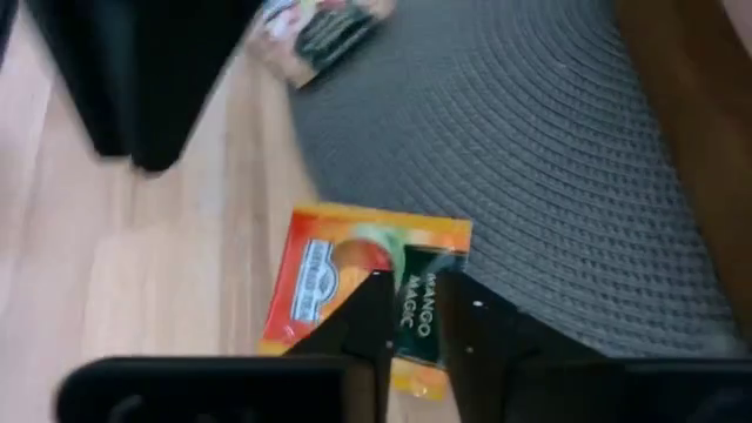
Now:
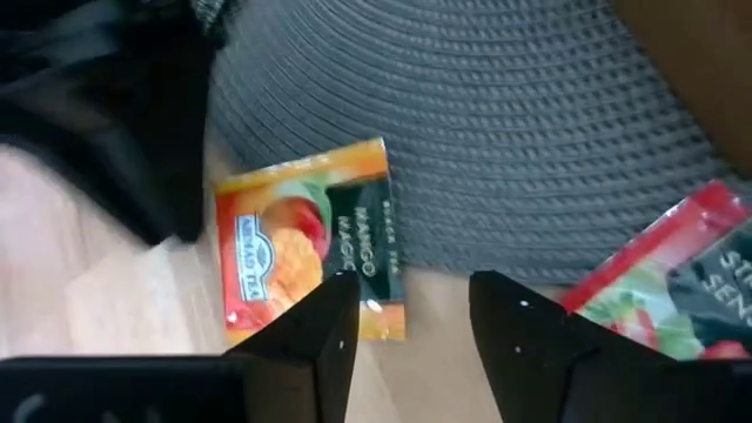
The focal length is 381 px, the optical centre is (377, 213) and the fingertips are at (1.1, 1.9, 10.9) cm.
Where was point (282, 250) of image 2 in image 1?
[347, 285]
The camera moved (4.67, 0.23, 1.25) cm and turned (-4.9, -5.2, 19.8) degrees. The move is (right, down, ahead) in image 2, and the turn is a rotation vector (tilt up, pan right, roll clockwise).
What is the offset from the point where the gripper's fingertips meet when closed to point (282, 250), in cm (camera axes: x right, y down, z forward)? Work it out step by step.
Match in image 1: (347, 285)
Lens distortion: small
Corrected for the turn = (347, 285) rotated by (4.9, 5.2, -19.8) degrees = (401, 252)
Disparity in x = 401 - 282 = 119 px
Pixels from centre = 401 - 377 = 24 px
Depth = (focal length * move right - pixels from centre * move ahead) / disparity = (381 * 4.67 - 24 * 1.25) / 119 = (1779.27 - 30) / 119 = 1749.27 / 119 = 14.7 cm
Right of the camera = (x - centre x) * depth / focal length = (282 - 377) * 14.7 / 381 = -3.7 cm
Down from the camera = (y - centre y) * depth / focal length = (250 - 213) * 14.7 / 381 = 1.4 cm
From the fingertips = (right, down, depth) - fingertips = (-3.7, 1.4, 14.7) - (1.1, 1.9, 10.9) = (-4.8, -0.5, 3.8) cm
If I closed now, would that point be between the fingertips? no
